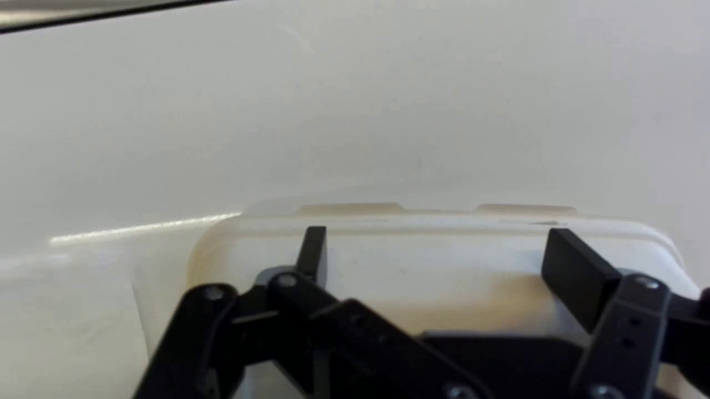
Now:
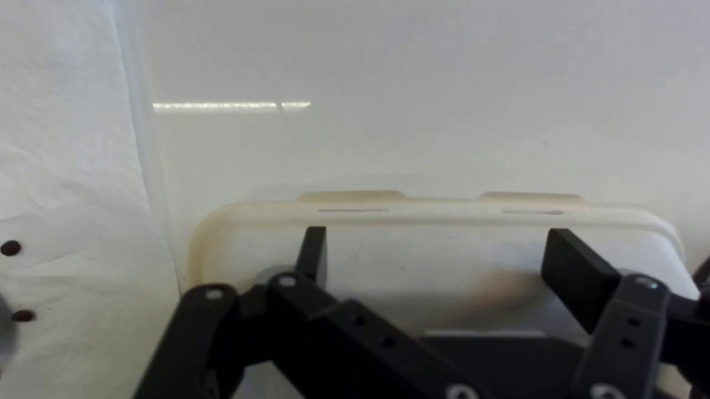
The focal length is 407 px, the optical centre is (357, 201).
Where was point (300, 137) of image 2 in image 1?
hidden
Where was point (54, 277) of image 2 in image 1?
out of view
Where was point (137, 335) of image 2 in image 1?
out of view
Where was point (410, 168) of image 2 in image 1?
hidden
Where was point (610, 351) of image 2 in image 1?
on the gripper
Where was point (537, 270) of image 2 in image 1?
moved
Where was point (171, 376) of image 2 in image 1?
on the gripper
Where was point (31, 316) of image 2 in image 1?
out of view
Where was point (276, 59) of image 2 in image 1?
hidden
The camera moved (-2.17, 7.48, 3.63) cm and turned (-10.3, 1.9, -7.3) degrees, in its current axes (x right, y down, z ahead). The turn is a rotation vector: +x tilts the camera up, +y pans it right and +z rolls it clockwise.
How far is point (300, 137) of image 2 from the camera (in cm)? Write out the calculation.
Match in image 1: hidden, so can't triangulate
Estimated depth ≈ 20.8 cm
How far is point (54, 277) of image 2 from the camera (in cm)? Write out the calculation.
Match in image 1: out of view, so can't triangulate
Estimated depth ≈ 22.8 cm
